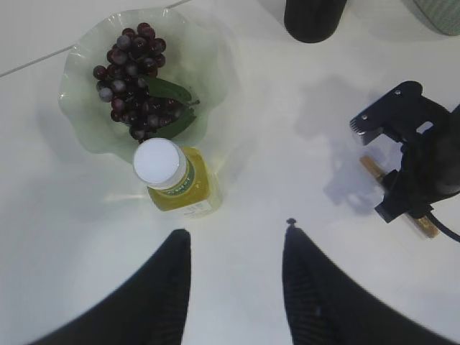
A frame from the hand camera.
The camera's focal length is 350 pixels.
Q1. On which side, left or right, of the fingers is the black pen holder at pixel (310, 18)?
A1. Right.

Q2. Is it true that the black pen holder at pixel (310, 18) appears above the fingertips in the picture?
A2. Yes.

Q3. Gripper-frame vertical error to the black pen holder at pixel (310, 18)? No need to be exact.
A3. Up by 3 in.

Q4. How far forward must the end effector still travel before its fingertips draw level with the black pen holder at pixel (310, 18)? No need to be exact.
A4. 16 in.

